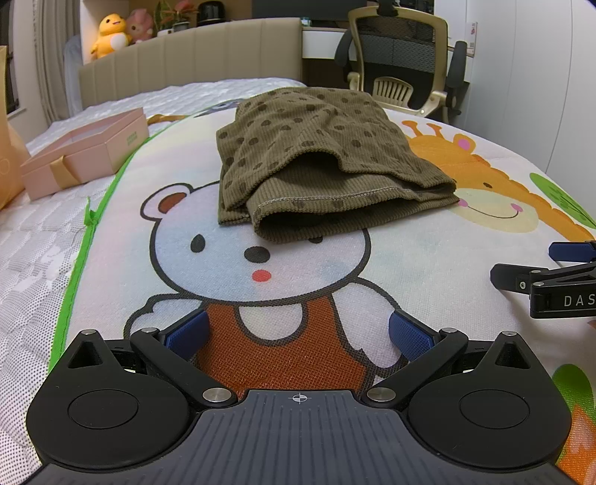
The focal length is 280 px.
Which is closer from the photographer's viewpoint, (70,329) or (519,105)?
(70,329)

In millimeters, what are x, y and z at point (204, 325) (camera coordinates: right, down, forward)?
(-47, 40, 132)

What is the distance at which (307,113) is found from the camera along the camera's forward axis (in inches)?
9.99

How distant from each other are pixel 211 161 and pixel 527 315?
36.3cm

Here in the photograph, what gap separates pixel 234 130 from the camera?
0.27 metres

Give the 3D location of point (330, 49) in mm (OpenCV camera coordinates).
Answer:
(157, -950, 1105)

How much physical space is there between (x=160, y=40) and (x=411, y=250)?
1.62 m

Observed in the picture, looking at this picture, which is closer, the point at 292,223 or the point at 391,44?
the point at 292,223

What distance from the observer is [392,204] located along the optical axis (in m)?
0.23

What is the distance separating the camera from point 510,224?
0.23 meters

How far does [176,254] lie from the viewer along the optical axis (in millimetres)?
202

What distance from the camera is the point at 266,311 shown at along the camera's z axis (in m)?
0.16

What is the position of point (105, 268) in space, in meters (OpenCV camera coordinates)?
(-0.155, 0.018, 0.188)

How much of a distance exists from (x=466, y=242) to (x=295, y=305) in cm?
15.6

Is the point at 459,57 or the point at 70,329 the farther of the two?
the point at 459,57

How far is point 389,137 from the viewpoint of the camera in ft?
0.88

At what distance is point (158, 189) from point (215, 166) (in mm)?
75

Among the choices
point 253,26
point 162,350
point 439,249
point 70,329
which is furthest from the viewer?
point 253,26

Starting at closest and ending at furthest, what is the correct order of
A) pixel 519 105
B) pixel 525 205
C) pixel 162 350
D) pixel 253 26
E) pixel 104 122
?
pixel 162 350
pixel 525 205
pixel 104 122
pixel 519 105
pixel 253 26

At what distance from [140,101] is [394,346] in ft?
4.35

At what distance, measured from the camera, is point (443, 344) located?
81 millimetres

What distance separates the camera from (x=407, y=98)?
39.22 inches

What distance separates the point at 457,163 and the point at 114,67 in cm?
181.3
